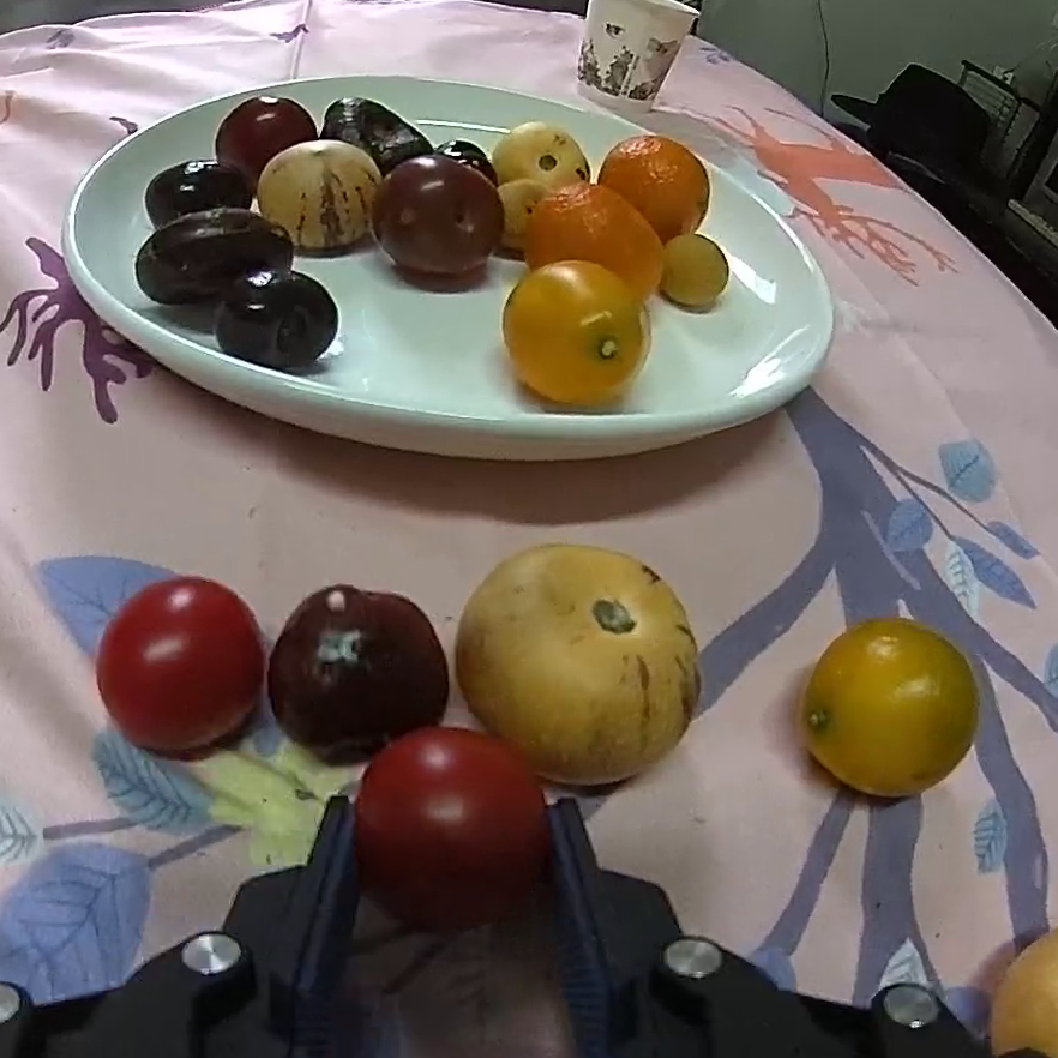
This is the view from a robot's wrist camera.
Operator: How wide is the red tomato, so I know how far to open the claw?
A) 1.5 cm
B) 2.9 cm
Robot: B
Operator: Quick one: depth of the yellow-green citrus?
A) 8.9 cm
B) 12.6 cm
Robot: B
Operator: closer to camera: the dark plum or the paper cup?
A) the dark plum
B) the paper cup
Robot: A
